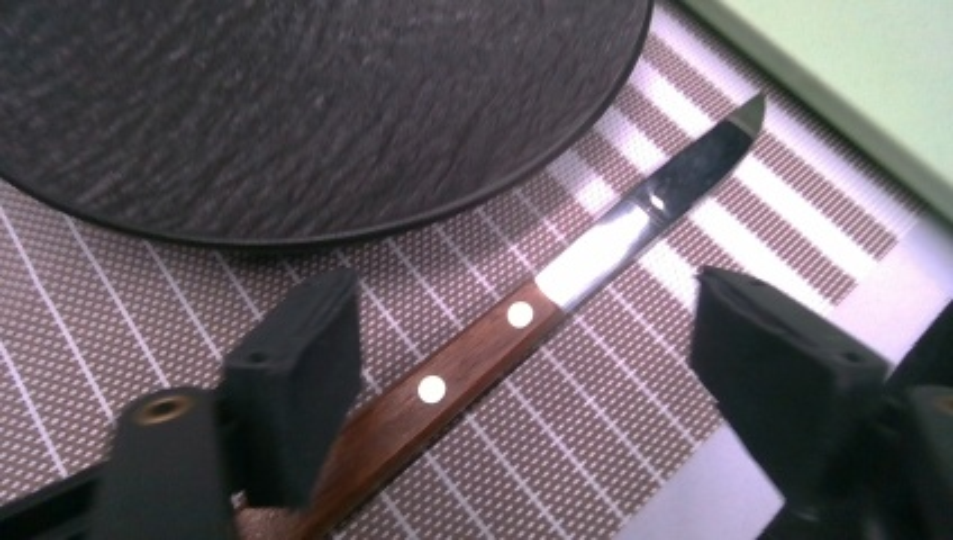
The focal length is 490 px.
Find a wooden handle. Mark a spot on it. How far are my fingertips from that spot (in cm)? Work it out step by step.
Where the fingertips would meet: at (518, 302), depth: about 11.4 cm
Wooden handle: at (392, 428), depth: about 11.2 cm
Ahead = object depth - fingertip depth = 11.2 - 11.4 = -0.2 cm
Right of the fingertips: about -2.9 cm
Down from the fingertips: about 2.9 cm
Straight-line distance = sqrt(ahead^2 + right^2 + down^2) = sqrt((-0.2)^2 + (-2.9)^2 + 2.9^2) = 4.1 cm
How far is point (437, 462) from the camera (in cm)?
11.6
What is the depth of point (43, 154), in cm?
11.5
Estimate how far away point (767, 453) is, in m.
0.075
